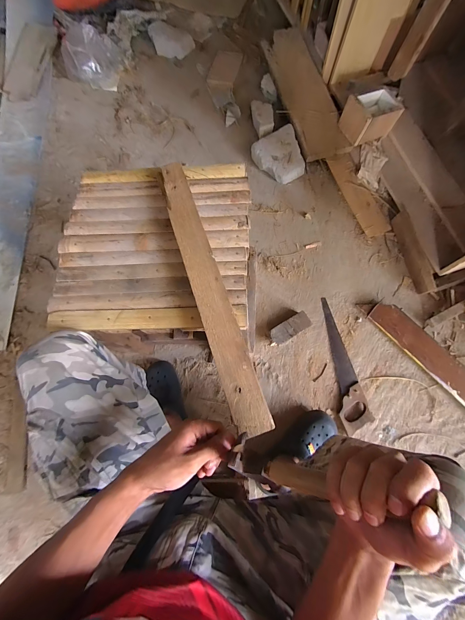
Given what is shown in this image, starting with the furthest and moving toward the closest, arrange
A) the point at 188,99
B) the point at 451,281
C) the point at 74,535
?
the point at 188,99
the point at 451,281
the point at 74,535

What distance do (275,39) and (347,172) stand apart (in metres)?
0.729

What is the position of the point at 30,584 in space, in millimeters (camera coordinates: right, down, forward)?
(-230, 313, 290)

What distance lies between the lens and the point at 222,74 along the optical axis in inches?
47.48

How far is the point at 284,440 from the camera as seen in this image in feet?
2.483

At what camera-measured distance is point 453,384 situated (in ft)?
2.506

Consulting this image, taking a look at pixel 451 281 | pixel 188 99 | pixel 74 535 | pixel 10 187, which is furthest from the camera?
pixel 188 99

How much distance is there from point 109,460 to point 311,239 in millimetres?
890

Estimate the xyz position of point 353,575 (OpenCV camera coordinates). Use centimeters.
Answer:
(12.5, 27.6, 26.3)

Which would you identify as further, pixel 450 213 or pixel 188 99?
pixel 188 99

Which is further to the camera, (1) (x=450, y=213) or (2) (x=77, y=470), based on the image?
(1) (x=450, y=213)

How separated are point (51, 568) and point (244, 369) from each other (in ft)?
1.055

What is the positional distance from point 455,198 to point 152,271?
104.3 cm

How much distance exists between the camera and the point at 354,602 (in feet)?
0.862

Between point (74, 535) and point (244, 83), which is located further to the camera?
point (244, 83)

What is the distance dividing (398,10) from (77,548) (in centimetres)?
166.1

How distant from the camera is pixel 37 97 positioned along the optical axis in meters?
1.284

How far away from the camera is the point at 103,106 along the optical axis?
1.217m

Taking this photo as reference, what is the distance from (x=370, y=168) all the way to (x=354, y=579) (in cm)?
115.2

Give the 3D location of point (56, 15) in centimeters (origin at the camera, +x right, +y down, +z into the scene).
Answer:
(-97.1, -162.1, 139.9)

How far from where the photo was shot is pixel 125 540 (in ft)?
1.217

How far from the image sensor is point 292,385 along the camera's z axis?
0.806 meters

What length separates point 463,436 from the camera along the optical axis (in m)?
0.748
